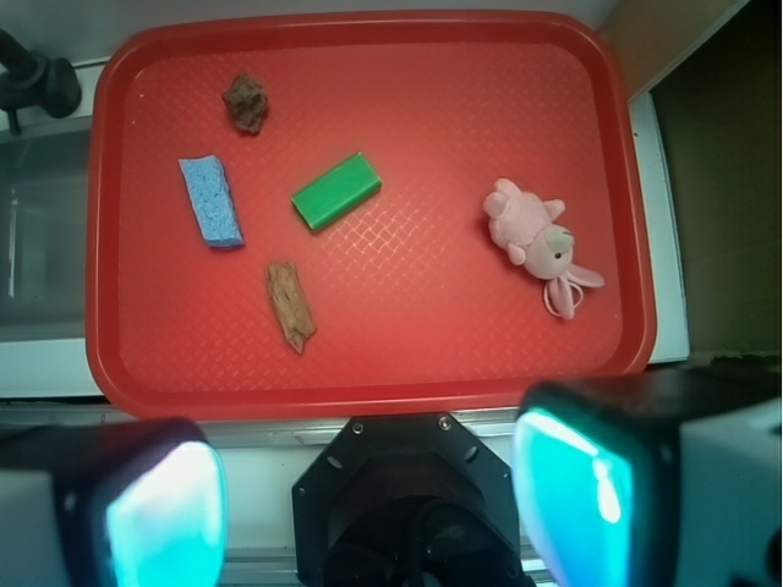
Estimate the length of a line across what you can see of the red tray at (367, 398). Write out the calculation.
Real size ≈ 41.2 cm
Edges: (88, 226), (636, 201)
Size in the image = sqrt((636 - 88)^2 + (226 - 201)^2) = 549 px
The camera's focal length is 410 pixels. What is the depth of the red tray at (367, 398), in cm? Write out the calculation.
Distance = focal length * real size / size in the image = 410 * 41.2 / 549 = 30.8 cm
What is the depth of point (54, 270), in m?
0.311
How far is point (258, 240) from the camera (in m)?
0.305
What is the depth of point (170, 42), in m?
0.303
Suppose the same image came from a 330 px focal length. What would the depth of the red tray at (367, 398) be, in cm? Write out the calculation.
Distance = focal length * real size / size in the image = 330 * 41.2 / 549 = 24.8 cm
